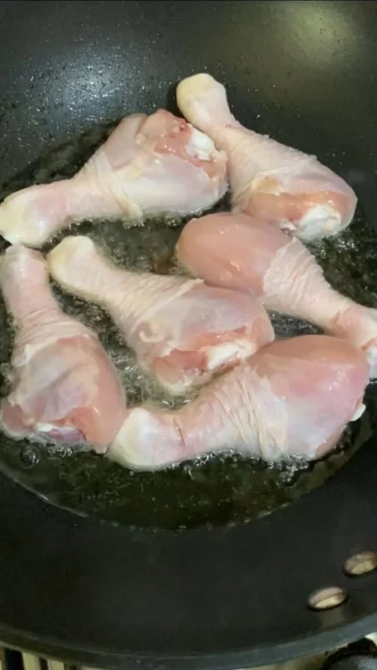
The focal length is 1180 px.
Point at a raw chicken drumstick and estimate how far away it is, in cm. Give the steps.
Pixel: (257, 407)
Opposite edges: (108, 453), (366, 373)
Size in the image = √((366 - 108)² + (453 - 373)²) = 270 px
True size ≈ 13.0 cm
Depth = focal length · true size / size in the image = 1180 · 13.0 / 270 = 56.8 cm
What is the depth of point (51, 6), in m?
0.69
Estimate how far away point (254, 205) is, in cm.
63.5
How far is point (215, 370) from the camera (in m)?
0.59
